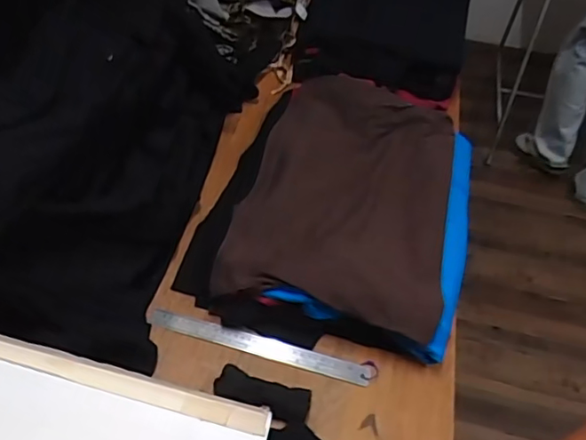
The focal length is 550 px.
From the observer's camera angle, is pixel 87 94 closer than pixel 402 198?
Yes

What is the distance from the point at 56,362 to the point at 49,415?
5.6 centimetres

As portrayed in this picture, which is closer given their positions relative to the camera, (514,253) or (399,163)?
(399,163)

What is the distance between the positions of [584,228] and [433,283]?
1.556 metres

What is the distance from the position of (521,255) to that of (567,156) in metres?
0.479

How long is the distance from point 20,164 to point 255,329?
0.386 metres

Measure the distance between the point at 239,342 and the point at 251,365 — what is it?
1.86 inches

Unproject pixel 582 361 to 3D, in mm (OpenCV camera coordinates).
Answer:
(888, 433, 1740)

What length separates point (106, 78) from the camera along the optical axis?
0.789 metres

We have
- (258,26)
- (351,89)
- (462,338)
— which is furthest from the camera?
(462,338)

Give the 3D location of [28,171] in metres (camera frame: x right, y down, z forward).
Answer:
(-0.313, -0.058, 0.641)

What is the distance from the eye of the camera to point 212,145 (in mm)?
1019

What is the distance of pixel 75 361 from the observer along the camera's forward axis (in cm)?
58.5

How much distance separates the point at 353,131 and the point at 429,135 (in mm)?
140

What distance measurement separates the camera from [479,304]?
1.785 metres

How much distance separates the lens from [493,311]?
1.784 metres

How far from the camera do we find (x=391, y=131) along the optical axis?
3.377 feet

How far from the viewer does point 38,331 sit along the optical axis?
2.268ft

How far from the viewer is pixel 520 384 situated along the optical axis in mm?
1654

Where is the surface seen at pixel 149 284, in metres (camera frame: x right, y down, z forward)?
(-0.217, 0.097, 0.826)

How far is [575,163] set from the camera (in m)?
2.210

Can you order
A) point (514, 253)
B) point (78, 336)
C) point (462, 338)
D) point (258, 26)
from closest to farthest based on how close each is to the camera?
point (78, 336), point (258, 26), point (462, 338), point (514, 253)
